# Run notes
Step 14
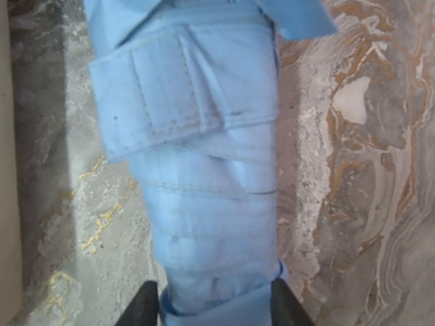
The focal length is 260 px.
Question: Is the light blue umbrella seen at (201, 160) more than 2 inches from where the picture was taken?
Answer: Yep.

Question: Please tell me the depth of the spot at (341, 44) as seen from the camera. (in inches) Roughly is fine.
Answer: About 5 inches.

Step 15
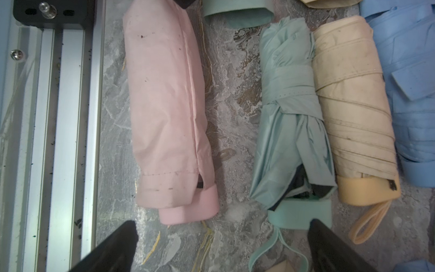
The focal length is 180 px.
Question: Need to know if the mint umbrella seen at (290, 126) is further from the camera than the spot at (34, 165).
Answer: Nope.

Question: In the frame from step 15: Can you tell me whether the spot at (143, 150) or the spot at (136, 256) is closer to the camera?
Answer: The spot at (143, 150).

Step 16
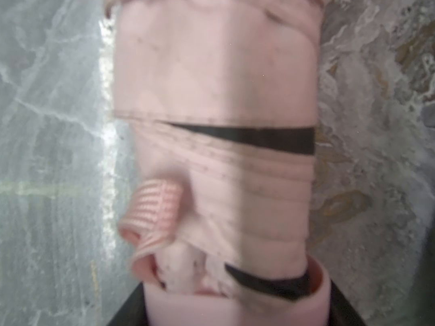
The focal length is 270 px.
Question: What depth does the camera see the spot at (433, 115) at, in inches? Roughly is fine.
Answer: About 4 inches.

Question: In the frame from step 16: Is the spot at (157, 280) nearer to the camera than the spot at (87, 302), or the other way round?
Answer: The spot at (157, 280).

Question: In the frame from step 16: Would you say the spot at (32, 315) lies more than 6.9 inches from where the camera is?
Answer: Nope.

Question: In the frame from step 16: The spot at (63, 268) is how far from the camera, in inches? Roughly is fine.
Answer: About 4 inches.

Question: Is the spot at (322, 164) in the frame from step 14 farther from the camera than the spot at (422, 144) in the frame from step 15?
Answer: Nope.

